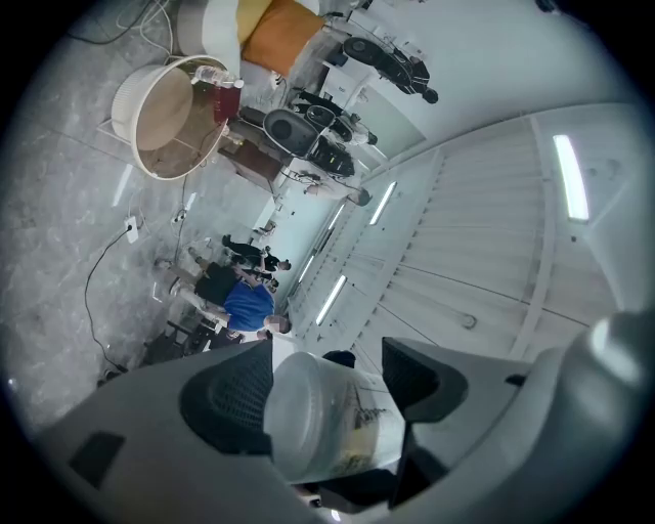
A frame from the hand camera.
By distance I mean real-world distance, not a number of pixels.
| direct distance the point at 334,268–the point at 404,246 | 8.4 ft |
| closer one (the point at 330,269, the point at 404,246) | the point at 404,246 |
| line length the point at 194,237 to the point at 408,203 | 12.7 ft |
